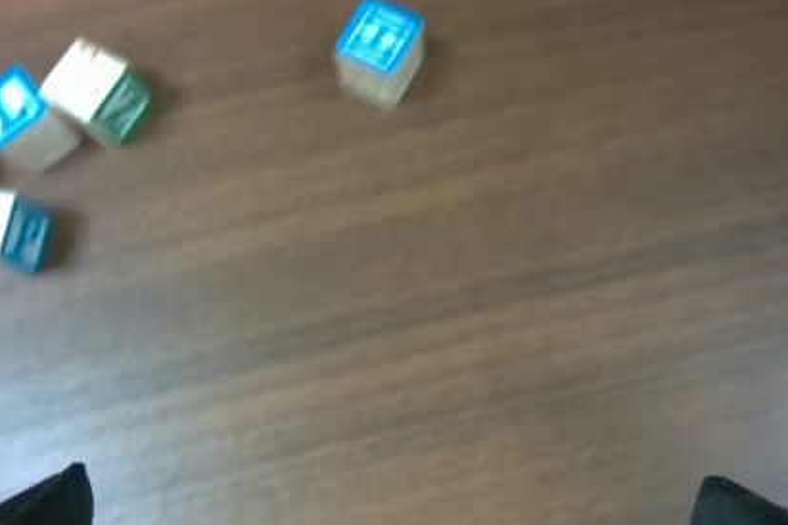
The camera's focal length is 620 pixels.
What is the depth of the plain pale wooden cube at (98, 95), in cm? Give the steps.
Real span ≈ 3.5 cm
Endpoints: (79, 121), (125, 60)
Apparent span = √((125 - 79)² + (121 - 60)²) = 76 px
Distance from the camera = focal length × real span / apparent span = 620 × 3.5 / 76 = 28.6 cm
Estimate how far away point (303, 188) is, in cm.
29.9
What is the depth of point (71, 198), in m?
0.303
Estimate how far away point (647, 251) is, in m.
0.283
